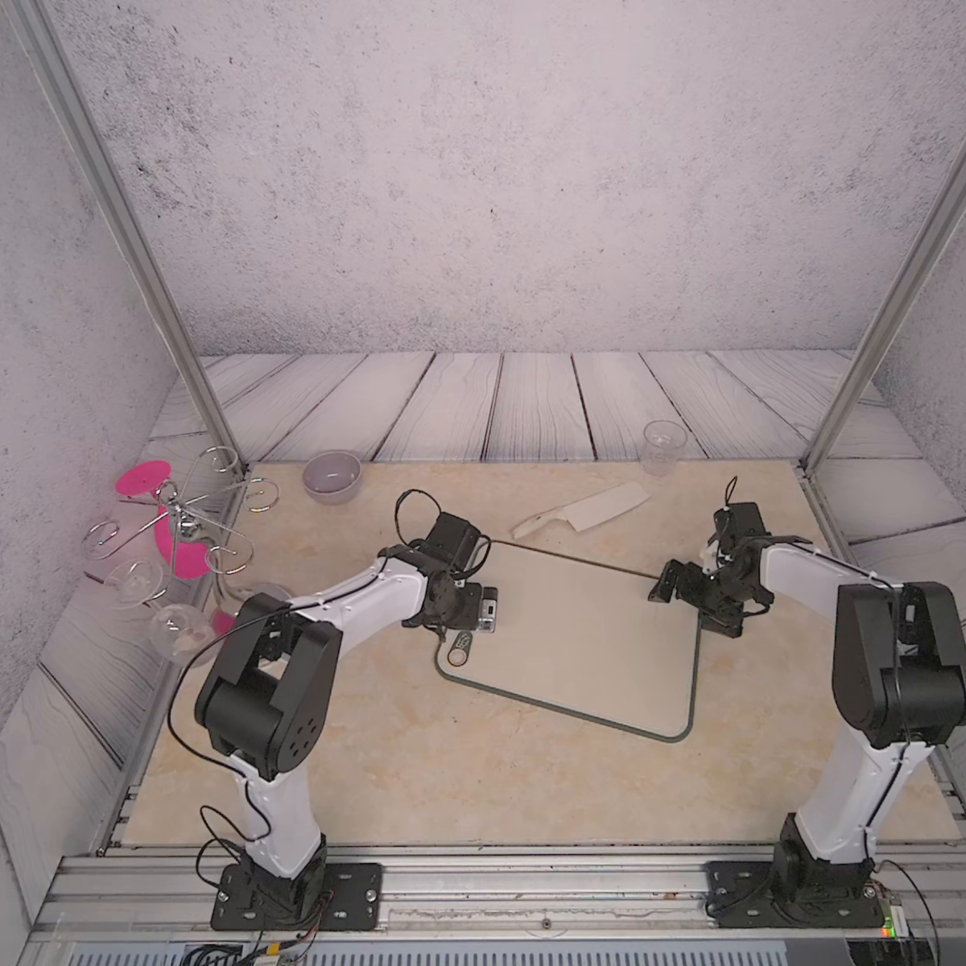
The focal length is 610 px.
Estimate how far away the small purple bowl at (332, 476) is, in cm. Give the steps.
Physical size ≈ 11.4 cm
Opposite edges: (302, 476), (362, 476)
Size in pixels = 362 - 302 = 60 px
Depth = focal length · physical size / size in pixels = 610 · 11.4 / 60 = 115.9 cm
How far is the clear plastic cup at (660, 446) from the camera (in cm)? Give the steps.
Physical size ≈ 11.4 cm
Opposite edges: (650, 473), (671, 418)
Size in pixels = √((671 - 650)² + (473 - 418)²) = 59 px
Depth = focal length · physical size / size in pixels = 610 · 11.4 / 59 = 117.9 cm
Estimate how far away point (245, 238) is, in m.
0.930
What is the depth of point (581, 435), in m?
1.218
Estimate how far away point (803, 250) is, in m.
0.944
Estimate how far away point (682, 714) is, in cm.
89.4
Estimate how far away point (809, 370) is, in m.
1.108
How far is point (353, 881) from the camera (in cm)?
75.3
